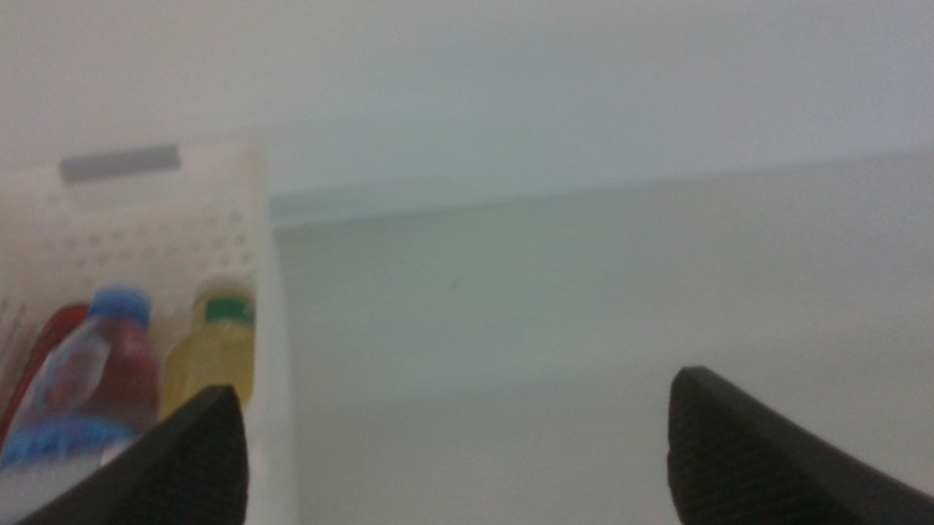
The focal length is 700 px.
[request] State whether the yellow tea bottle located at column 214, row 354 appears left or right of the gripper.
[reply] left
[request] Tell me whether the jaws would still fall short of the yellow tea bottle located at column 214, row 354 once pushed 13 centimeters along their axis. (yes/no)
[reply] Yes.
